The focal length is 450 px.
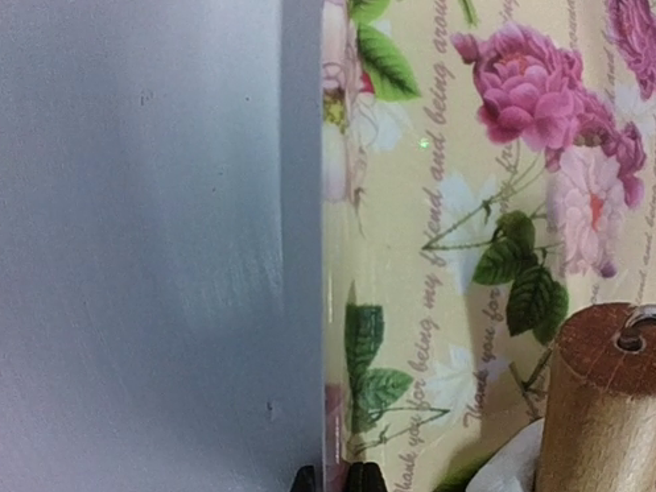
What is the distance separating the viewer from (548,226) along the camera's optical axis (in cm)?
9.6

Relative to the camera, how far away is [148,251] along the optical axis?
76 millimetres

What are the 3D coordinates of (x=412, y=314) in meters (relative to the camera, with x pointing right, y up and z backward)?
(0.017, -0.014, -0.091)

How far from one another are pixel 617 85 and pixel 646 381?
0.253 ft

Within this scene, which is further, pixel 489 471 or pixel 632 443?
pixel 489 471

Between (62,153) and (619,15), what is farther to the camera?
(619,15)

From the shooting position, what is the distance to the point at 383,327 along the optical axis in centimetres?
8.9

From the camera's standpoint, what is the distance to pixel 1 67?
62mm

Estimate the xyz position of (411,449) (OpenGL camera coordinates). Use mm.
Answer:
(20, -48, -98)

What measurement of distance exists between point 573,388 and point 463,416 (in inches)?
1.38

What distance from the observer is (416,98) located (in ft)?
0.272

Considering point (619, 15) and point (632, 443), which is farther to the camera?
point (619, 15)

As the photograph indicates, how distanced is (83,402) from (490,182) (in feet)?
0.312

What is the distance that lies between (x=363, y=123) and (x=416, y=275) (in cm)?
3.2

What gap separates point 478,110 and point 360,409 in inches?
2.66

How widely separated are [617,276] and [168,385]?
0.381 feet

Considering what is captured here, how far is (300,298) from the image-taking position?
0.086 meters

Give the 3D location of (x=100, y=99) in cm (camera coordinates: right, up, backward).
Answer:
(-4.0, 2.6, -6.9)

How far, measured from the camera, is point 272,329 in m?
0.085

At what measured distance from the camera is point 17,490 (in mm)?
75

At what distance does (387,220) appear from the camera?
8.6 cm
